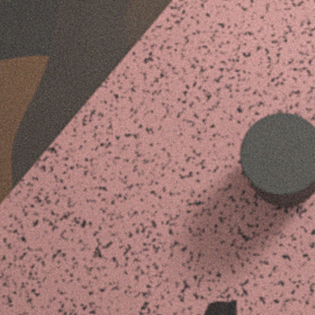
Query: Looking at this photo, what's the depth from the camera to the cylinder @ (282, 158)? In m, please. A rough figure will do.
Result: 0.19 m
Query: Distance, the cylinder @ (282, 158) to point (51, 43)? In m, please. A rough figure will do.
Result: 0.15 m
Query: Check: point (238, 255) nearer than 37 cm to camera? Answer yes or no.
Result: yes
